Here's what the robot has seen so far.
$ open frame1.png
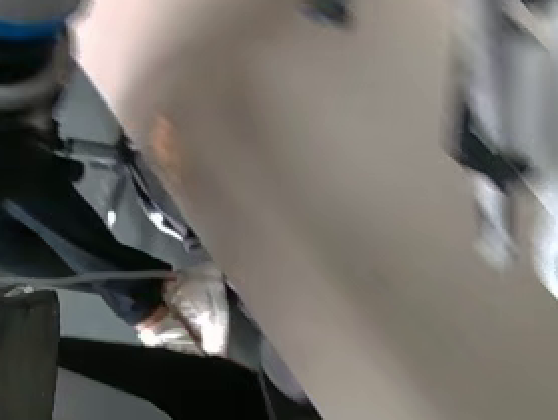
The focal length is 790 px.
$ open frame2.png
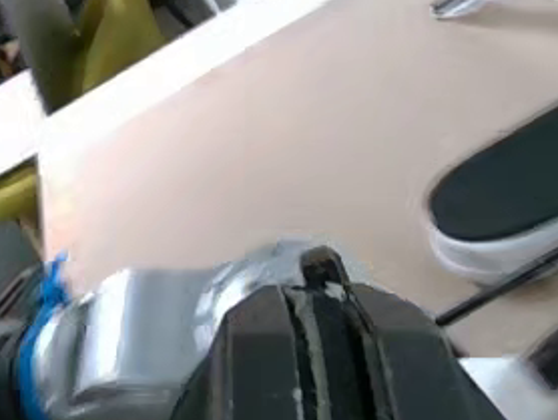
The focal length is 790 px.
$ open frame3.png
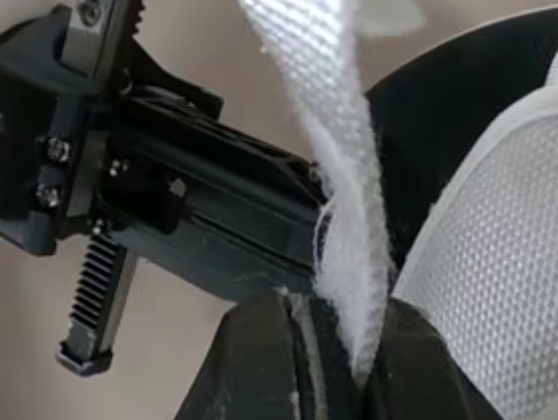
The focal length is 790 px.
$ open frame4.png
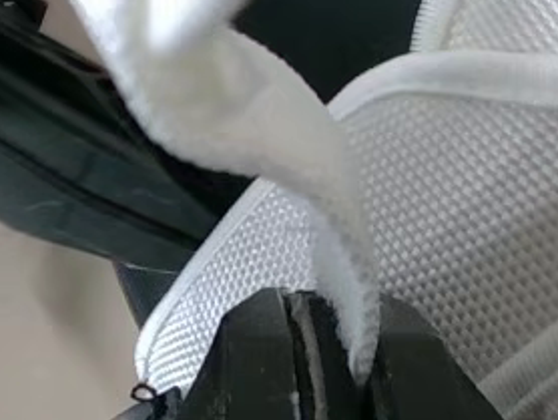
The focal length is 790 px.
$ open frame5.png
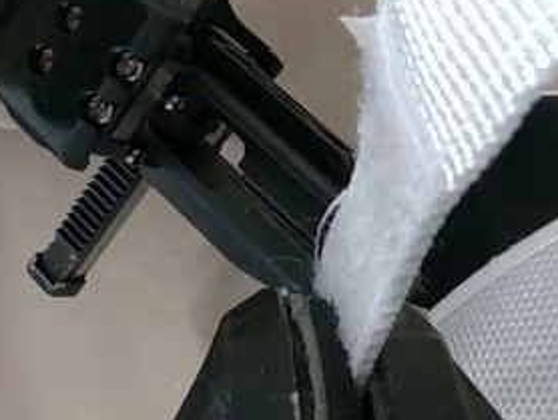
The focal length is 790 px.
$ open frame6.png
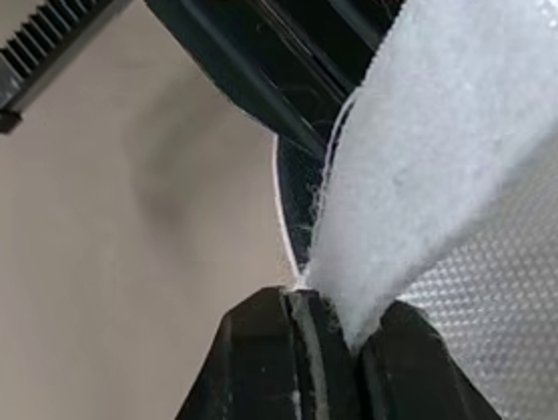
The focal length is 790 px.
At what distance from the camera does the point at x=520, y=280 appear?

11 cm

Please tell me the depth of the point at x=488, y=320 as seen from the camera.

11 cm

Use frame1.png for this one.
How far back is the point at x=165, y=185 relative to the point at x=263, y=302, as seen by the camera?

7 cm

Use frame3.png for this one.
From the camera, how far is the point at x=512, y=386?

10 cm

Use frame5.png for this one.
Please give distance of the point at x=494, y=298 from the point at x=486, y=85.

8 cm

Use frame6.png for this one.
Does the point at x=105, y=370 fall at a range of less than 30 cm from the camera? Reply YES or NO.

YES

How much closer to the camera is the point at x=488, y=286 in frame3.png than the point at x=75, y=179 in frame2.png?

56 cm

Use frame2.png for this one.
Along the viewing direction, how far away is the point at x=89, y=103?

81 cm

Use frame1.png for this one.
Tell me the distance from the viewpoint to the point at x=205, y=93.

37 cm

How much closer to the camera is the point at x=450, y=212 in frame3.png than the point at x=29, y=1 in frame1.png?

16 cm

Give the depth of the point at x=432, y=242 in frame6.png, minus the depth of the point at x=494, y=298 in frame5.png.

-6 cm

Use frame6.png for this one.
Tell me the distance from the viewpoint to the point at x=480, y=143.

6 cm

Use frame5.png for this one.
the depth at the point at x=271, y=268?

15 cm

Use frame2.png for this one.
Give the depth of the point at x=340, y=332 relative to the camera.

8 cm

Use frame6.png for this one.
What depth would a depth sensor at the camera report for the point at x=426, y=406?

7 cm

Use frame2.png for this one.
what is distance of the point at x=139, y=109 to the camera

73 cm

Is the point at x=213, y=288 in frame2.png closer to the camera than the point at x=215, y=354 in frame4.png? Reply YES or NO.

NO

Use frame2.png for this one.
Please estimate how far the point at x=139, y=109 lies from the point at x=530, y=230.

48 cm

